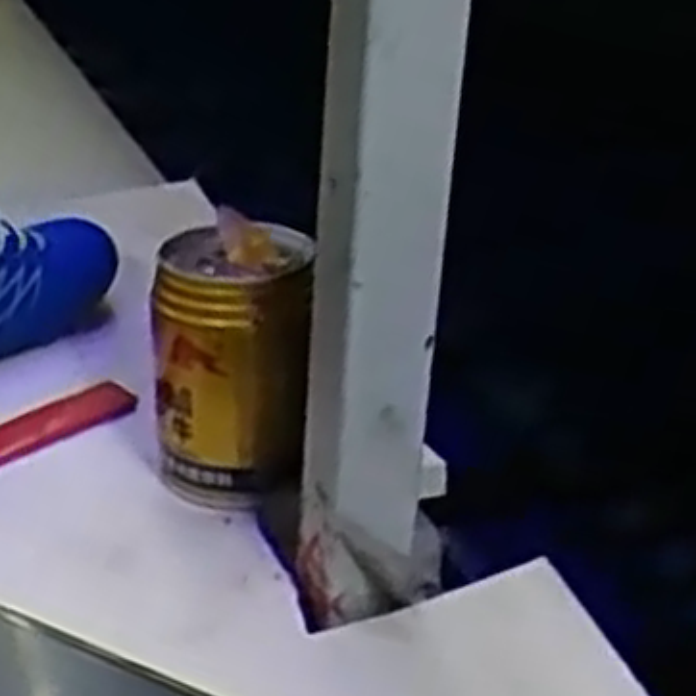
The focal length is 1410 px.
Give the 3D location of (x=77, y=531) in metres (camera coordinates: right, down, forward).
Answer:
(-0.096, 0.066, 0.497)

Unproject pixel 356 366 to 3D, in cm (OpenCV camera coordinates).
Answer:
(0.3, 0.6, 43.9)

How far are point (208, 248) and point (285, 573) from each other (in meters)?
0.124

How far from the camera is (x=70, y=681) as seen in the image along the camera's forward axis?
17.23 inches

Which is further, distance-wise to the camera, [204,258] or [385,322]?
[204,258]

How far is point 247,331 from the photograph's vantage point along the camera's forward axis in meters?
0.498

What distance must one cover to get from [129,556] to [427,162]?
176mm

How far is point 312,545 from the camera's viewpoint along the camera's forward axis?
47.0 centimetres

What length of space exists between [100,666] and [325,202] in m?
0.161

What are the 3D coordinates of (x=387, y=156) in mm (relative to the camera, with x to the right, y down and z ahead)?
(11, -55, 407)

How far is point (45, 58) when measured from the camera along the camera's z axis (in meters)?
1.063

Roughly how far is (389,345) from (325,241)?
0.124ft

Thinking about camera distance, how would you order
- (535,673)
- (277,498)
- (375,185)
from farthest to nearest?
(277,498) → (535,673) → (375,185)

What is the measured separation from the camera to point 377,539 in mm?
461

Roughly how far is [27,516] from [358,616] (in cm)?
13.1

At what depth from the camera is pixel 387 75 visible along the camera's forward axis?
0.397 m

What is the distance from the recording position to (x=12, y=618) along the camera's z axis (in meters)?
0.449

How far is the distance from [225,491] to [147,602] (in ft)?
0.229

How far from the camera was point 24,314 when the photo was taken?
0.609 meters

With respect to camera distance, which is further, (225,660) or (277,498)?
(277,498)

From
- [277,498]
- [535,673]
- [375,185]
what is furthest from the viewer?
[277,498]

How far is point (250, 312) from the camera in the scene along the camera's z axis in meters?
0.494

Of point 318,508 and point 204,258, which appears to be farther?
point 204,258
